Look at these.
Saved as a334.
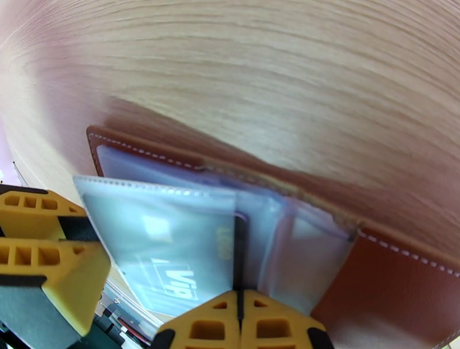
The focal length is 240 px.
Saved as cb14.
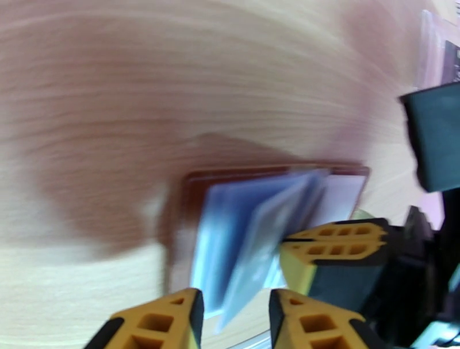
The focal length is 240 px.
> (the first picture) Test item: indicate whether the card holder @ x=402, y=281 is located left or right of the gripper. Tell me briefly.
Confirmed: right.
